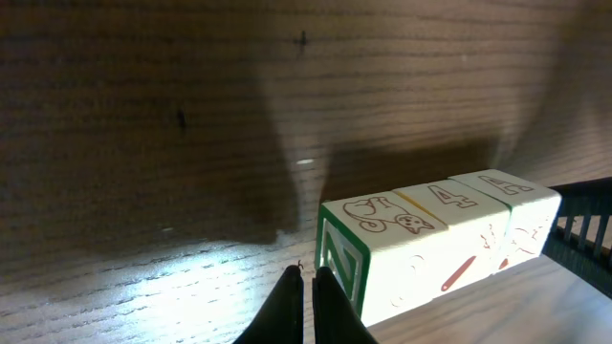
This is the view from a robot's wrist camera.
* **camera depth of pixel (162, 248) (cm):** 8.8
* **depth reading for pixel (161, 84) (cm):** 7.4
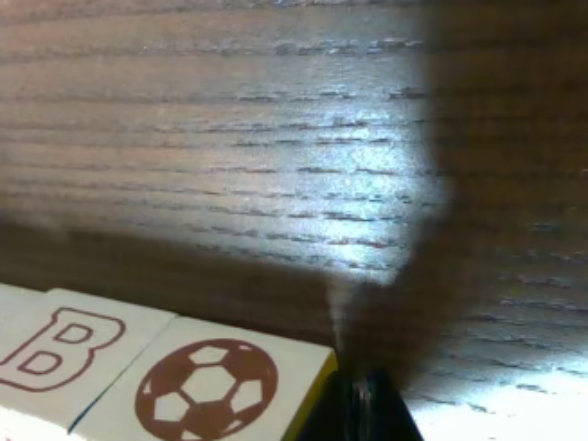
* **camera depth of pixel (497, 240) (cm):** 7.5
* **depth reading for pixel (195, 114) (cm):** 8.7
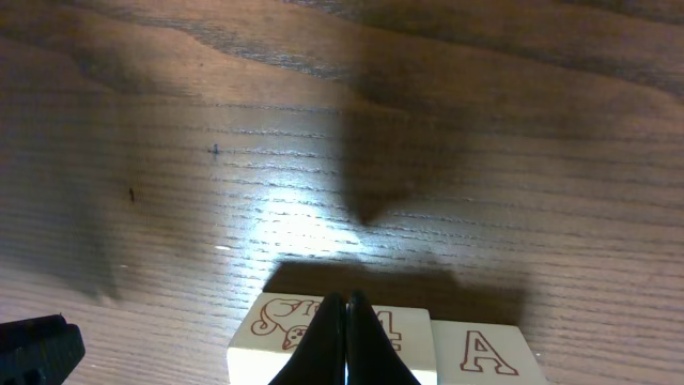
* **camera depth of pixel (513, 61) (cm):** 9.4
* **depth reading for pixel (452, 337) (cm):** 11.1
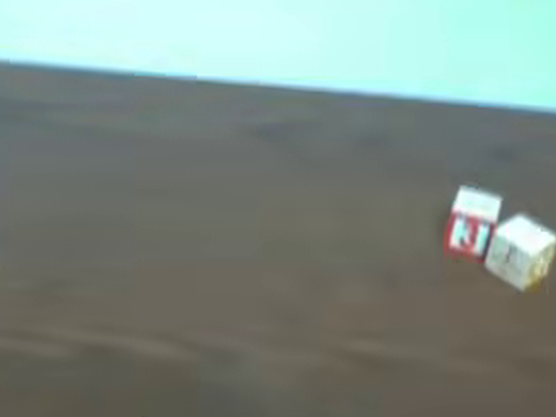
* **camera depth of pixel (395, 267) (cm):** 38.7
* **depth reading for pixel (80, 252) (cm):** 39.3
